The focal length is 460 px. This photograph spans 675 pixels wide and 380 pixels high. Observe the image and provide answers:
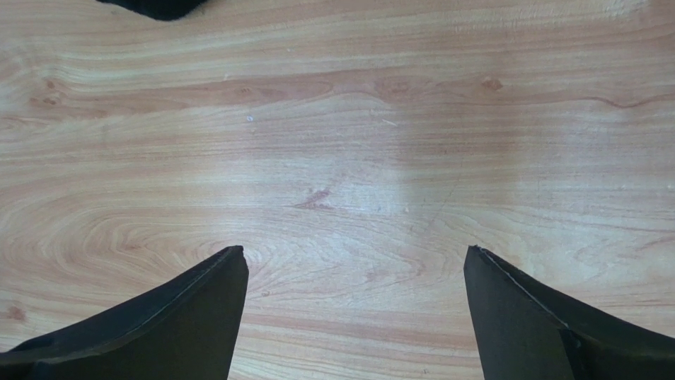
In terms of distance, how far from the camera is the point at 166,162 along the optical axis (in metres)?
0.287

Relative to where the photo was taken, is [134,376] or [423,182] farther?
[423,182]

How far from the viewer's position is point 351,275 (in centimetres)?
26.1

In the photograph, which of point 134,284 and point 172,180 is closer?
point 172,180

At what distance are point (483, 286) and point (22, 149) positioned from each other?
12.99 inches

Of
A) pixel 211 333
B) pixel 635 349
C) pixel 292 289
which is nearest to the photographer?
pixel 635 349

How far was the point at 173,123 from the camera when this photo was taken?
0.281 m

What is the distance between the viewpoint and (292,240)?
0.882 ft

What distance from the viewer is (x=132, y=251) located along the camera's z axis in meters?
0.307

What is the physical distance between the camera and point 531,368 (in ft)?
0.291

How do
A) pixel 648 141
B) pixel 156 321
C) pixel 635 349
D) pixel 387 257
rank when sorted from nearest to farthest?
pixel 635 349 < pixel 156 321 < pixel 648 141 < pixel 387 257

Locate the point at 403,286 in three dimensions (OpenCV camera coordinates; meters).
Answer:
(0.037, 0.054, 0.252)

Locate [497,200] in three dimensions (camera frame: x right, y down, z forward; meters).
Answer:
(0.082, 0.006, 0.229)

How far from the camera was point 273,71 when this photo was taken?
0.841ft

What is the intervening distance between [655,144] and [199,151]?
24.2 centimetres

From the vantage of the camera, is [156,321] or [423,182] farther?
[423,182]

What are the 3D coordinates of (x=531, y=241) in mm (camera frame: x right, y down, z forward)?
(99, 26, 227)

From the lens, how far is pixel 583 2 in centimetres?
20.5

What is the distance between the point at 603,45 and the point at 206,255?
0.246 meters

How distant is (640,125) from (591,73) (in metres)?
0.033

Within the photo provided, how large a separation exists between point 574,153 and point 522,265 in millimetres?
61

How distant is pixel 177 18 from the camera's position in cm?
26.1

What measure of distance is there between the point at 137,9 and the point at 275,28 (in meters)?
0.083
